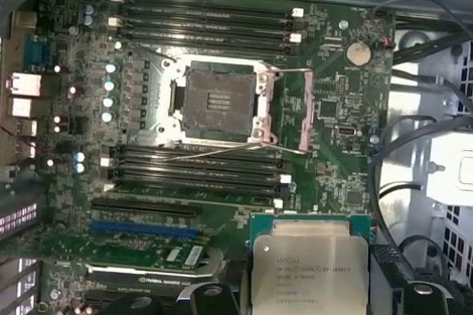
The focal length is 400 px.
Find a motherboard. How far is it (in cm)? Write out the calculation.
Pixel: (193, 113)
Edge pixels: (36, 155), (364, 187)
Size in pixels = √((364 − 36)² + (187 − 155)²) = 330 px
True size ≈ 28.4 cm
Depth = focal length × true size / size in pixels = 400 × 28.4 / 330 = 34.4 cm
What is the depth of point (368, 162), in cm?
34.6
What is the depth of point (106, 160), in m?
0.325
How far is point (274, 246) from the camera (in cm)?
14.2
